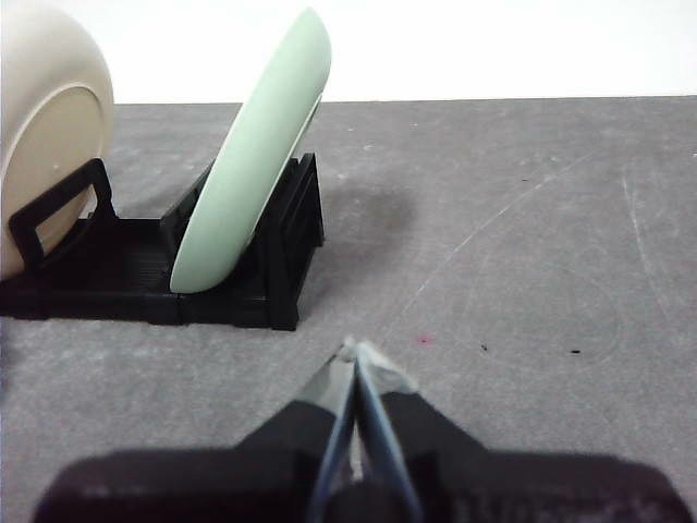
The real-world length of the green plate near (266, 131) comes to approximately 6.8 in.
